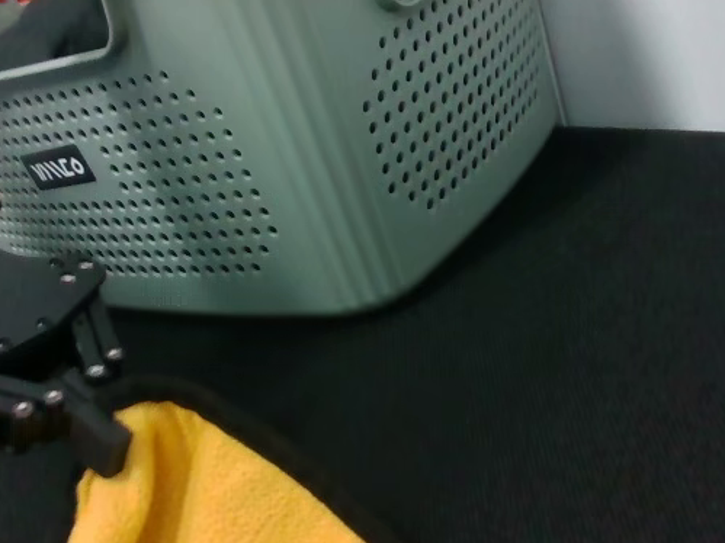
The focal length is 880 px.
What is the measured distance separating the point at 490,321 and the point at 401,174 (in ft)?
0.264

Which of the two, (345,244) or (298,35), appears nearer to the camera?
(298,35)

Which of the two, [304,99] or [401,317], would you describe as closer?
[304,99]

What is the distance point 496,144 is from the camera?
1.550ft

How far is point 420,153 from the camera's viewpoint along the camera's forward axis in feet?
1.376

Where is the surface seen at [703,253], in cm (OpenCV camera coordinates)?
(14.7, -0.8, 38.6)

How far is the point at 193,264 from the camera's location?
18.04 inches

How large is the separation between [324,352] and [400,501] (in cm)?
11.5

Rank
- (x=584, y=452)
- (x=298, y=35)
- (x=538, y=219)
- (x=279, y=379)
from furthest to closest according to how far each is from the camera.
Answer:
(x=538, y=219)
(x=279, y=379)
(x=298, y=35)
(x=584, y=452)

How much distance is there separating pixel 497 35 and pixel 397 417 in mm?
222

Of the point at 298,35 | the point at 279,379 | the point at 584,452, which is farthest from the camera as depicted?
the point at 279,379

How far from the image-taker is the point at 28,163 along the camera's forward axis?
0.479 m

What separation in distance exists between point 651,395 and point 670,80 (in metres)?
0.252

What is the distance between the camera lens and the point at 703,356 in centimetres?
32.8

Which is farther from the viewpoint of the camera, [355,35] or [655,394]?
[355,35]

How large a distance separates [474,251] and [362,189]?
83 mm

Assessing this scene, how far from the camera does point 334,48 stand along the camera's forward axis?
0.369 metres

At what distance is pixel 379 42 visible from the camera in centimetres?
39.1

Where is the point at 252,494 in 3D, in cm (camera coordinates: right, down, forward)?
(-3.8, 7.6, 30.1)

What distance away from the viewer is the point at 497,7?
1.518 ft

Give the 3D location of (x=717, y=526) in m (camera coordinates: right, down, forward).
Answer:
(0.102, 0.074, 0.261)

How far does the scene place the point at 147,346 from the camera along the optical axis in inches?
18.83

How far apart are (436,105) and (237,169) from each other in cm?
10.2
